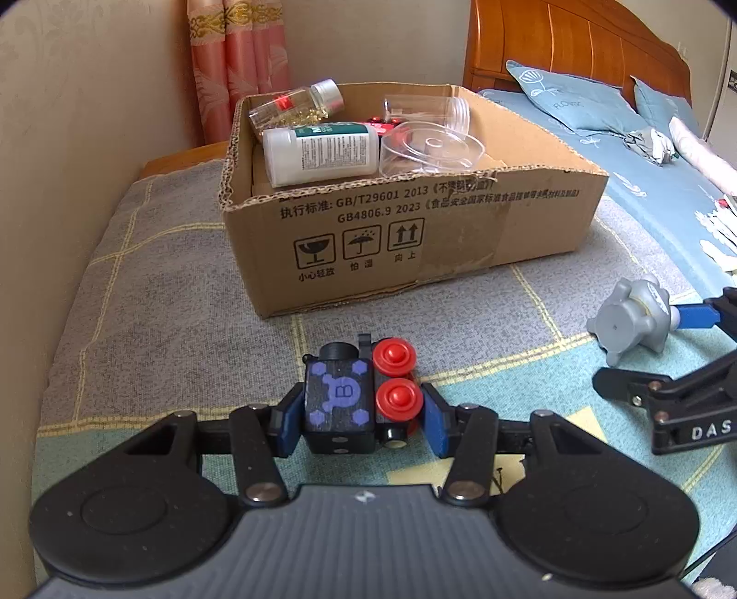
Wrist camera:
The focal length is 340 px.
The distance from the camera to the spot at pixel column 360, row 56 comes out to 106.6 cm.
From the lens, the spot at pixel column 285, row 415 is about 11.0 cm away.
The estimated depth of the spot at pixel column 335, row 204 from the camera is 15.0 cm.
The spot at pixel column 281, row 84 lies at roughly 82.6 cm from the camera.
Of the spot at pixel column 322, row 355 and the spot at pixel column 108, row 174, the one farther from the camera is the spot at pixel column 108, row 174.
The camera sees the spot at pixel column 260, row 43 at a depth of 53.7 cm.
